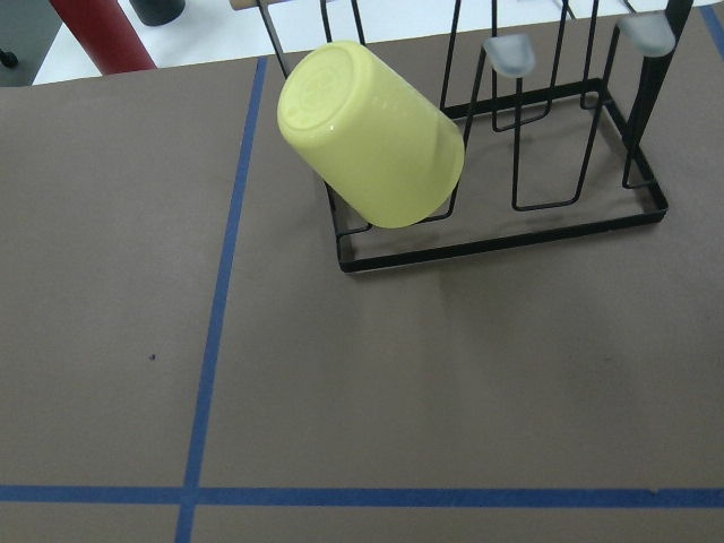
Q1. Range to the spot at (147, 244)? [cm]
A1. 42.4

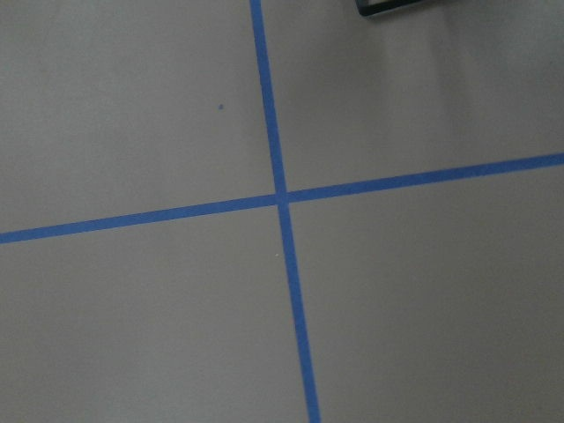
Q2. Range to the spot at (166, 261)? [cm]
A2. 36.5

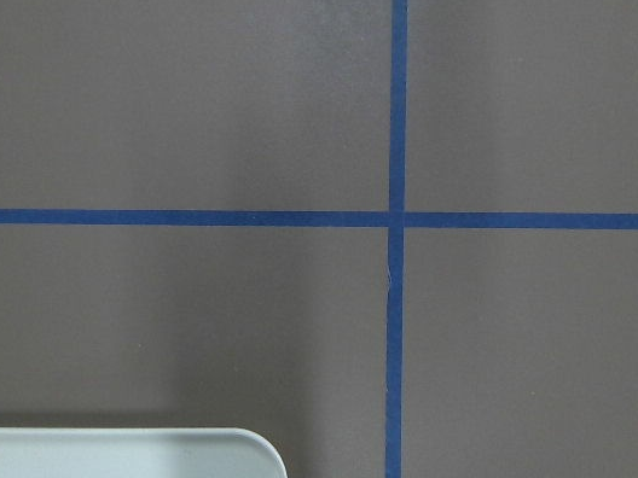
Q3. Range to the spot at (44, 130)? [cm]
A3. 37.8

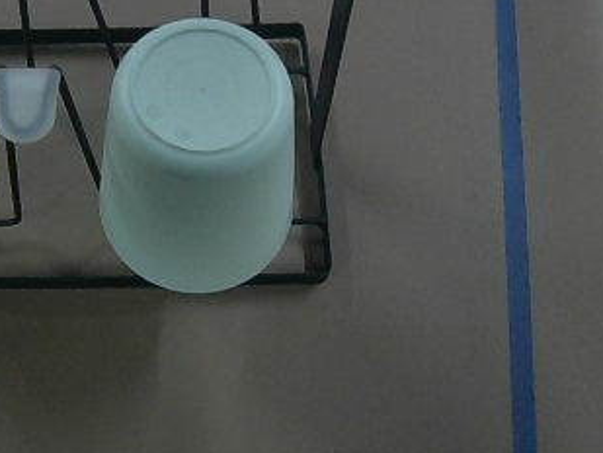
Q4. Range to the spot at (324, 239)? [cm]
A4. 43.0

